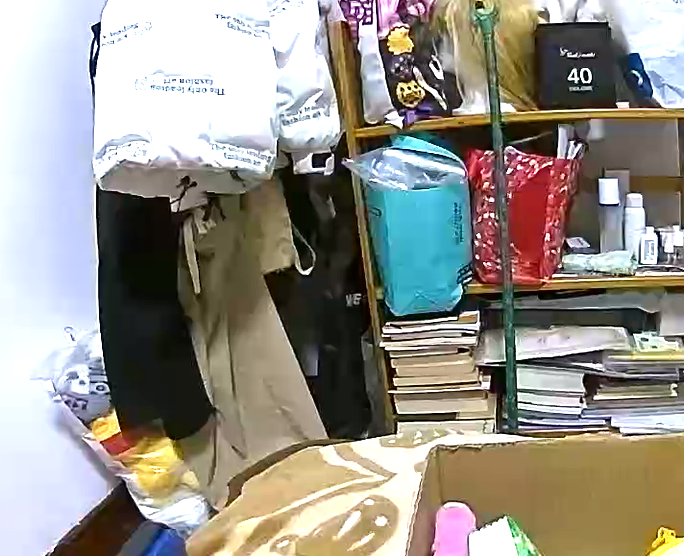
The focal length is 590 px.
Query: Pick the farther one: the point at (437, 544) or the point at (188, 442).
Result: the point at (188, 442)
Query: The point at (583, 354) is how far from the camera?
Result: About 111.3 cm.
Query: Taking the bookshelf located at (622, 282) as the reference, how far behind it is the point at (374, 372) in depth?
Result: It's 19.4 cm farther away.
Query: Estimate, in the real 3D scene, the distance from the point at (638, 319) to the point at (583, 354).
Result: Roughly 14.5 cm.
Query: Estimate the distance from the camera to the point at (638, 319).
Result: It's roughly 111.3 cm from the lens.
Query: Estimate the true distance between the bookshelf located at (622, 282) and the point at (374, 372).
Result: ~53.4 cm
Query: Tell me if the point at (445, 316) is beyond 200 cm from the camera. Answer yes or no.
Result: no
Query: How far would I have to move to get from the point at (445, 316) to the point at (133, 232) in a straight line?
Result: About 60.8 cm.
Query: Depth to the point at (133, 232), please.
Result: Approximately 101.4 cm.
